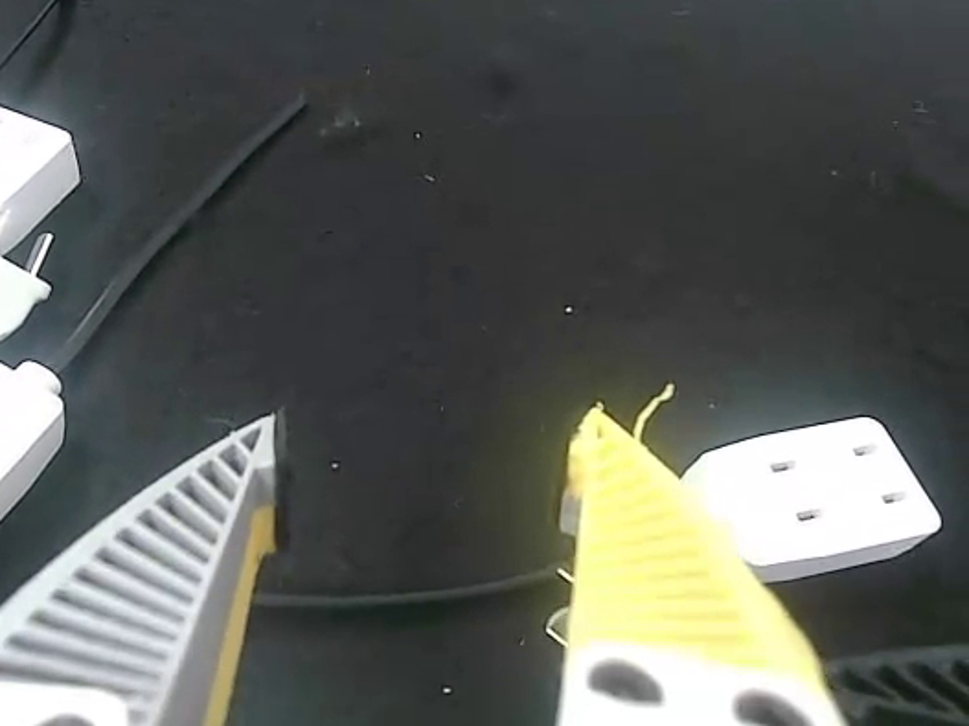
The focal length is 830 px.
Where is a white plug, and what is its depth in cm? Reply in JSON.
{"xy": [819, 499], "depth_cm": 18.6}
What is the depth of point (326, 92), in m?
0.288
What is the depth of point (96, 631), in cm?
8.1
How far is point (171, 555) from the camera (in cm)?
9.2
